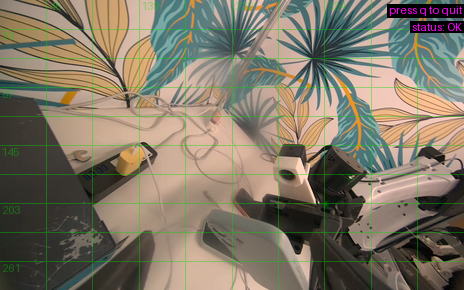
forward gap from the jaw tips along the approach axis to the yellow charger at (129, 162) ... 0.191 metres
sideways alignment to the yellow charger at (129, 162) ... Left 0.188 metres
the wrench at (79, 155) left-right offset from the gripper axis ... Left 0.300 metres
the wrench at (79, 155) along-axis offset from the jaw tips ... 0.213 metres
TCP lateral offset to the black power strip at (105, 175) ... Left 0.234 metres
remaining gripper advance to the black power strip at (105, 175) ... 0.181 metres
